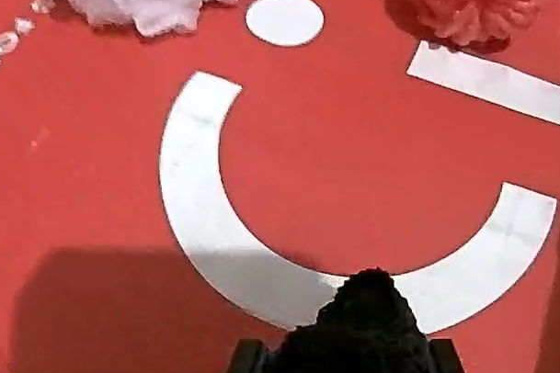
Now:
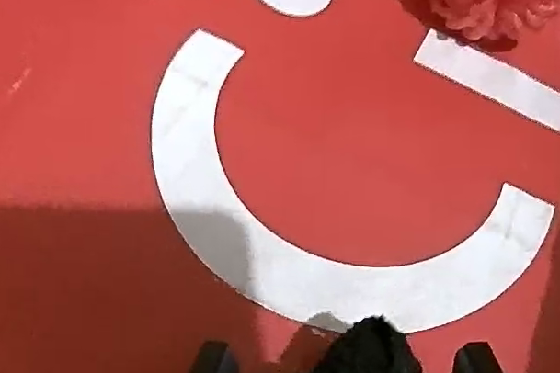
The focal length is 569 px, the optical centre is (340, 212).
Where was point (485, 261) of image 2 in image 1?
[489, 260]
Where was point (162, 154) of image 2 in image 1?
[172, 194]
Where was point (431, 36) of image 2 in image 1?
[423, 47]
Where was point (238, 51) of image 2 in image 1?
[236, 87]
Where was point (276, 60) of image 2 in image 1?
[274, 90]
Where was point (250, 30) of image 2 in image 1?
[247, 65]
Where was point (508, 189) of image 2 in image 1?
[508, 188]
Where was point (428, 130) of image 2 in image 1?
[425, 140]
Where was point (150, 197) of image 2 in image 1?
[164, 235]
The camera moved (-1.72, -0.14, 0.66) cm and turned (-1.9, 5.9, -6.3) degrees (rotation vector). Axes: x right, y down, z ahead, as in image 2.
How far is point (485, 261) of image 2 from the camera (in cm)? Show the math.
Same point in image 1: (489, 260)
Lens distortion: small
Corrected for the turn = (489, 260) rotated by (1.9, -5.9, 6.3) degrees = (423, 253)
Disparity in x = 423 − 485 = -62 px
Pixels from centre = 423 − 340 = 83 px
Depth = (focal length × move right − pixels from centre × move ahead) ÷ disparity = (569 × (-1.72) − 83 × 0.66) ÷ (-62) = (-978.68 − 54.78) ÷ (-62) = -1033.46 ÷ (-62) = 16.7 cm
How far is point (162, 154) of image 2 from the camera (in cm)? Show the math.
Same point in image 1: (172, 194)
Lens distortion: too large to triangulate
Depth by eye ≈ 16.3 cm
